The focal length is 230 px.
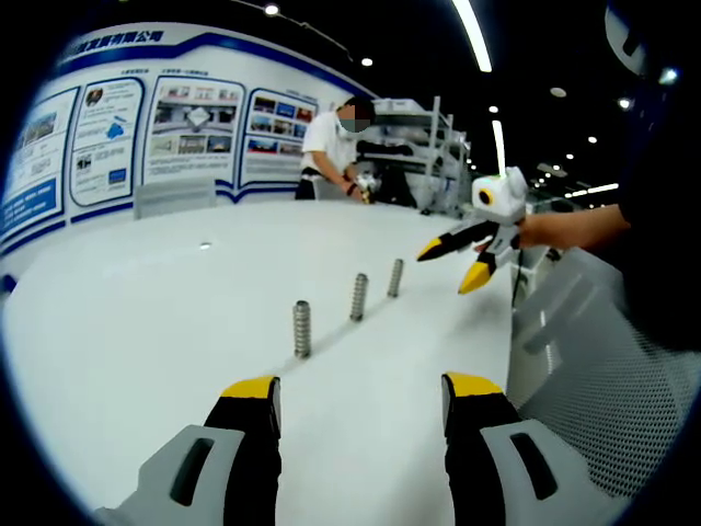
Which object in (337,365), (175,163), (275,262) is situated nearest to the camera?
(337,365)

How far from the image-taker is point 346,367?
0.672 ft

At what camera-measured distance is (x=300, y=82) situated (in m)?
1.987

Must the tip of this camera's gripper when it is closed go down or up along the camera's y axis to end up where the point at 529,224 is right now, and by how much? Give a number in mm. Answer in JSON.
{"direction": "up", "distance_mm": 128}

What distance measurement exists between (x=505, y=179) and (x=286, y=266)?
37.9cm

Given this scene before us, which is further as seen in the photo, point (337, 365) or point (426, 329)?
point (426, 329)

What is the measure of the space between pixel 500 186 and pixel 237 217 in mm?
800

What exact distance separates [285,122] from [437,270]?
8.179 feet

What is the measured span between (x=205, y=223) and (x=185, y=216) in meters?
0.196

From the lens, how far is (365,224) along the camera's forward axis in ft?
2.866

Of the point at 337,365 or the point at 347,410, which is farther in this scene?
the point at 337,365

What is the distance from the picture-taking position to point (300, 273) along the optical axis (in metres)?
0.382

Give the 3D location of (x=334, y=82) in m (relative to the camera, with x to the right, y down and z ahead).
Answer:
(-0.299, -2.469, 2.336)

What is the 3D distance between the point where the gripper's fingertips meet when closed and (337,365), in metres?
0.098

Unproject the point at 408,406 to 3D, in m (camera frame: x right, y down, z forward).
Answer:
(0.043, 0.115, 0.168)

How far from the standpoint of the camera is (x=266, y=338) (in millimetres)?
224

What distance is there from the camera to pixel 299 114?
7.216 feet

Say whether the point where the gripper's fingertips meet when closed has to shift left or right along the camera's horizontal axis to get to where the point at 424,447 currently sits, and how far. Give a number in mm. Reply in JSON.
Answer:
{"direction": "right", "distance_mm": 46}

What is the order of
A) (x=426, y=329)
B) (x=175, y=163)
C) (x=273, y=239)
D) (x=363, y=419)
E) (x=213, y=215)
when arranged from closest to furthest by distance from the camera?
(x=363, y=419)
(x=426, y=329)
(x=273, y=239)
(x=213, y=215)
(x=175, y=163)

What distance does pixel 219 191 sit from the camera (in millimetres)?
1872

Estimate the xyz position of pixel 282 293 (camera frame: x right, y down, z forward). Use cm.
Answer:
(-10.6, 3.3, 31.5)

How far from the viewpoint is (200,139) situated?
1.486 metres

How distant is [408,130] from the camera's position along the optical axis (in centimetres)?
281.5

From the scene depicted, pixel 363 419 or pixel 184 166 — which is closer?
pixel 363 419

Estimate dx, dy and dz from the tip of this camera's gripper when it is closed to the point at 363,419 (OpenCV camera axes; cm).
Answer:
(0.1, 5.7, 3.7)

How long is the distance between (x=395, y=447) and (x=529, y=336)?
0.803ft

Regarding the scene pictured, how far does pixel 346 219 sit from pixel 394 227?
194 millimetres
